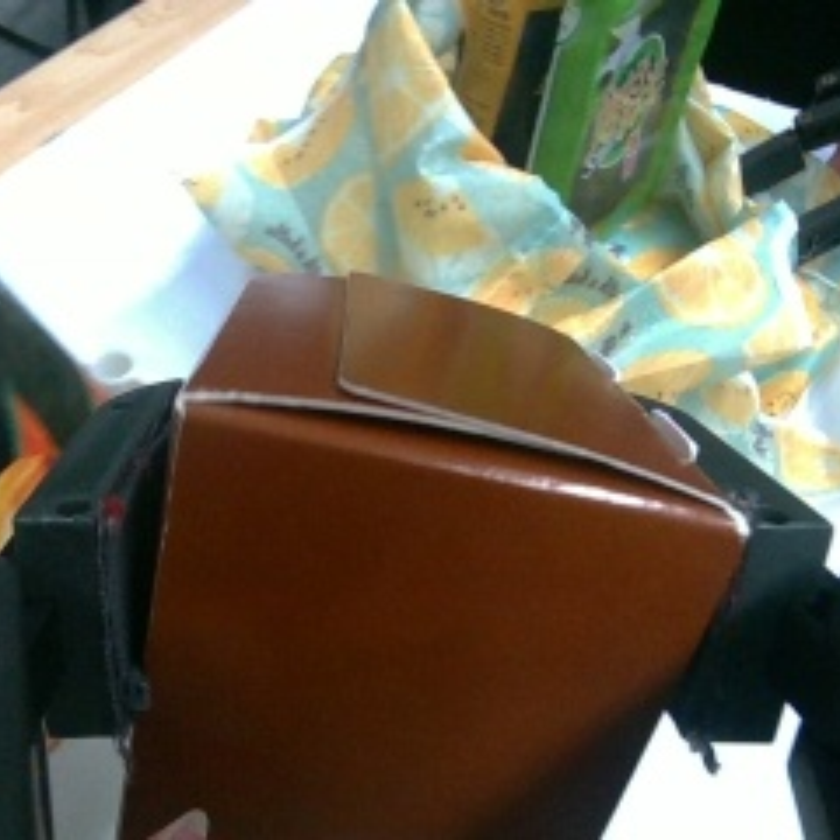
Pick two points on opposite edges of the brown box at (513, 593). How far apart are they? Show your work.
True size ≈ 5.3 cm
Endpoints: (167, 545), (708, 620)
Size in the image = √((708 - 167)² + (620 - 545)²) = 546 px
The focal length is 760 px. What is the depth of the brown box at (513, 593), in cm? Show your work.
Depth = focal length × true size / size in the image = 760 × 5.3 / 546 = 7.4 cm
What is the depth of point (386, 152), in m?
0.223
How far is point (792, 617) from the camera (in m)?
0.075
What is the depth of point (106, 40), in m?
0.499
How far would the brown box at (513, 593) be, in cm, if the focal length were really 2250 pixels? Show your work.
Depth = focal length × true size / size in the image = 2250 × 5.3 / 546 = 21.8 cm
